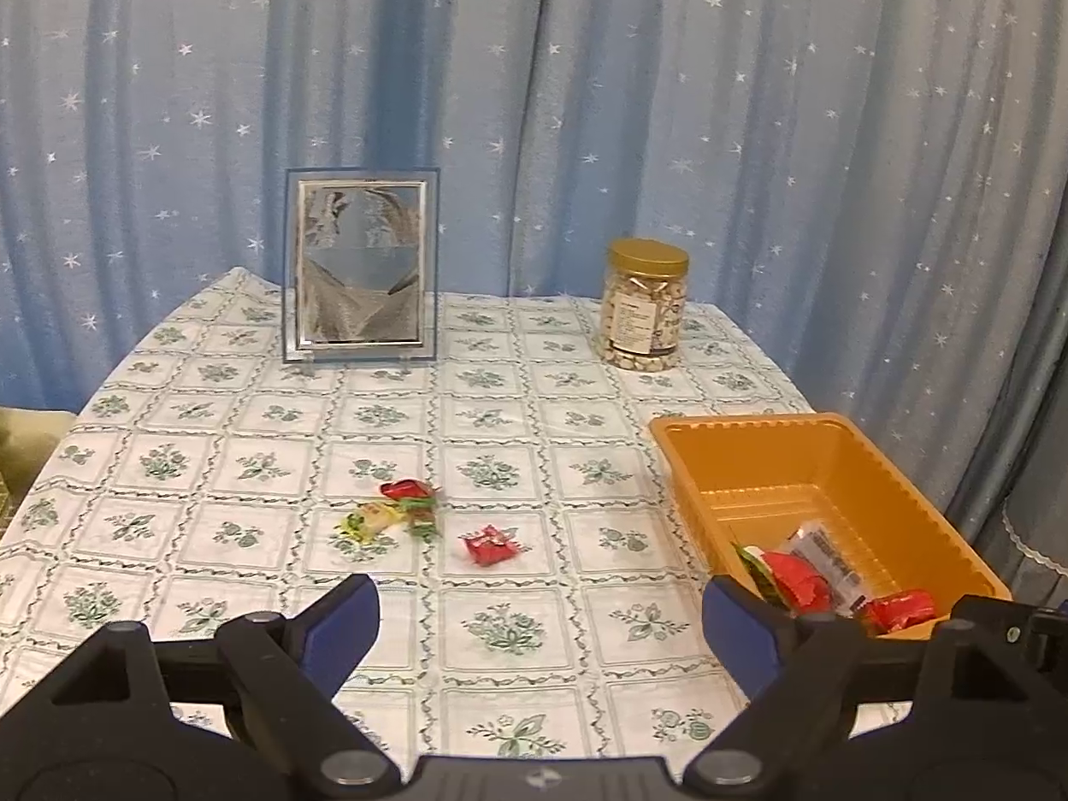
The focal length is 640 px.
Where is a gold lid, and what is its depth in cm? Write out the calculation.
Position in the image: (632, 253)
Edge pixels: (608, 252), (688, 263)
Size in the image = √((688 - 608)² + (263 - 252)²) = 81 px
Real size ≈ 9.4 cm
Distance from the camera = focal length × real size / size in the image = 640 × 9.4 / 81 = 74.3 cm
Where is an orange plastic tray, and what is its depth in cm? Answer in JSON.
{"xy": [751, 477], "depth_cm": 56.4}
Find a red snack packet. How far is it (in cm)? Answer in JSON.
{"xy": [907, 608], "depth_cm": 39.9}
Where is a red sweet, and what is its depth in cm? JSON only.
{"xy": [798, 581], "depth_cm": 39.1}
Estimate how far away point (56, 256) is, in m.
0.794
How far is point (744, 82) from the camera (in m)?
0.805
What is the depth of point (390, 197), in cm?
65.9
